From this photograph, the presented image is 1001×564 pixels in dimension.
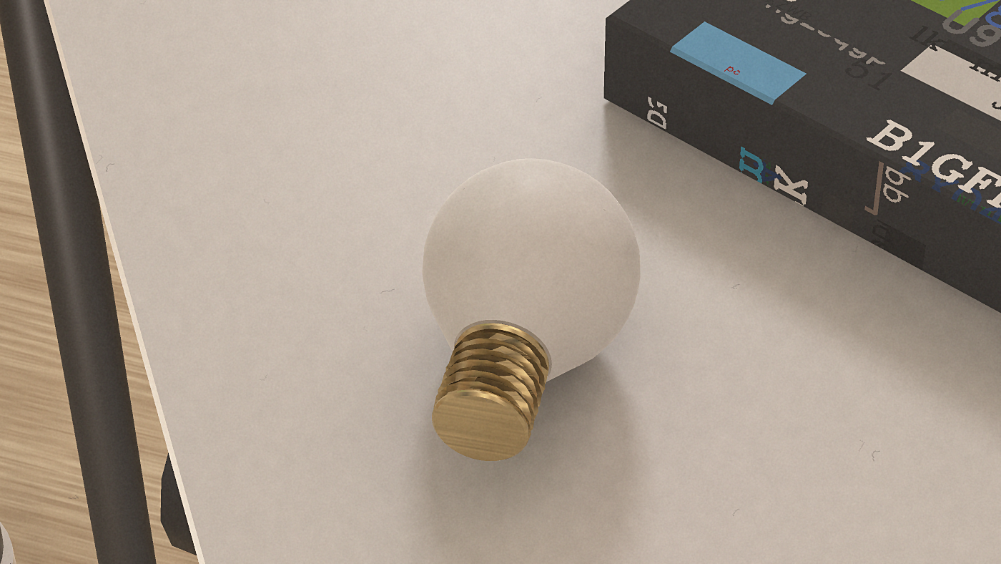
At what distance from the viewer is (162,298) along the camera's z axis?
1.567 feet

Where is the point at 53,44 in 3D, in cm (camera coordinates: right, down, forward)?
(-10.5, -5.6, 61.3)

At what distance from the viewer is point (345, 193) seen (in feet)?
1.63

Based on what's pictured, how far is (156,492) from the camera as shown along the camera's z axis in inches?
50.11

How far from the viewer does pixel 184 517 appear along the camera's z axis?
109.9cm

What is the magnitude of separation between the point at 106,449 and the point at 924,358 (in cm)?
30.7

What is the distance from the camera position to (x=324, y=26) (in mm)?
534

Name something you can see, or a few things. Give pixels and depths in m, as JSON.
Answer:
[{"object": "bulb", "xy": [523, 294], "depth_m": 0.434}]

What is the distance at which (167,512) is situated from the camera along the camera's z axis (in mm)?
1101

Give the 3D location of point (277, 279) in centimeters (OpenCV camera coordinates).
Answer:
(-4.1, 0.0, 48.1)

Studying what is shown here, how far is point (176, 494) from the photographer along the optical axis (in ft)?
3.59

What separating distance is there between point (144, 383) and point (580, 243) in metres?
0.91

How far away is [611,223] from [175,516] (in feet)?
2.24

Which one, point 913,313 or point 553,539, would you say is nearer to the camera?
point 553,539

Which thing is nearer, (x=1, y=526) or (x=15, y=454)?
(x=1, y=526)

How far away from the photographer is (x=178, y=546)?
1.12m

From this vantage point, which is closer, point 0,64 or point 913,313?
point 913,313

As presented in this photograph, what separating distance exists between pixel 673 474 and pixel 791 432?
23 millimetres
